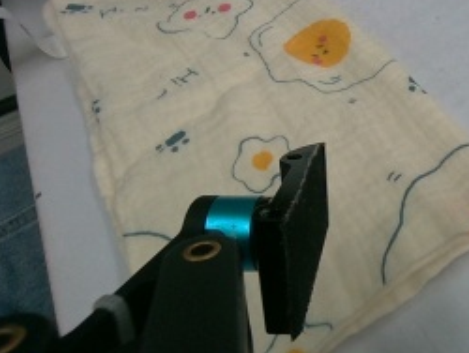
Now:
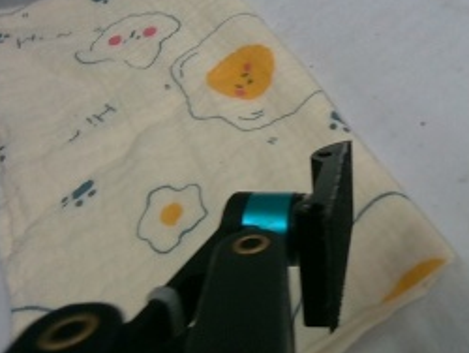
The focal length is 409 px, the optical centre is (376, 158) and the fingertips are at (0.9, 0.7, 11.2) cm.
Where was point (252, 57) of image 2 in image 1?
[327, 30]
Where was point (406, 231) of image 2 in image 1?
out of view
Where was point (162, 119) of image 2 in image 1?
[243, 81]
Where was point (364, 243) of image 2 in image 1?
[448, 184]
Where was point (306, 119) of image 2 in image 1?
[385, 82]
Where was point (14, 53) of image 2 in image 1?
[97, 22]
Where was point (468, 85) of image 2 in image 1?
out of view
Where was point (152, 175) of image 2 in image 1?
[241, 128]
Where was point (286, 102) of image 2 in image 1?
[363, 68]
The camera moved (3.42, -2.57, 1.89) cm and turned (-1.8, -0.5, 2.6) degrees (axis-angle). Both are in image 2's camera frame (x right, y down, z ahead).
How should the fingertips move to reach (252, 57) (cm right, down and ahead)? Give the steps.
Same point in image 1: (327, 30)
Lens distortion: small
Without the rotation = (327, 30) rotated by (1.8, 0.5, -2.6) degrees = (324, 18)
Shift in x = 324 - 252 = 72 px
Pixels from centre = 324 - 376 = -52 px
Depth = (focal length * move right - pixels from centre * move ahead) / shift = (409 * 3.42 - (-52) * 1.89) / 72 = (1398.78 - (-98.28)) / 72 = 1497.06 / 72 = 20.8 cm
Right of the camera = (x - centre x) * depth / focal length = (252 - 376) * 20.8 / 409 = -6.3 cm
Down from the camera = (y - centre y) * depth / focal length = (57 - 158) * 20.8 / 409 = -5.1 cm
Offset = (right, down, depth) - fingertips = (-6.3, -5.1, 20.8) - (0.9, 0.7, 11.2) = (-7.2, -5.8, 9.6) cm
Between the fingers? no
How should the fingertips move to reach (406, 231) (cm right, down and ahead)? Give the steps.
Same point in image 1: out of view, so can't triangulate
Depth by eye ~ 14.5 cm
Right of the camera = (x - centre x) * depth / focal length = (406 - 376) * 14.5 / 409 = 1.1 cm
Down from the camera = (y - centre y) * depth / focal length = (231 - 158) * 14.5 / 409 = 2.6 cm
Offset = (right, down, depth) - fingertips = (1.1, 2.6, 14.5) - (0.9, 0.7, 11.2) = (0.2, 1.9, 3.3) cm
Between the fingers? no
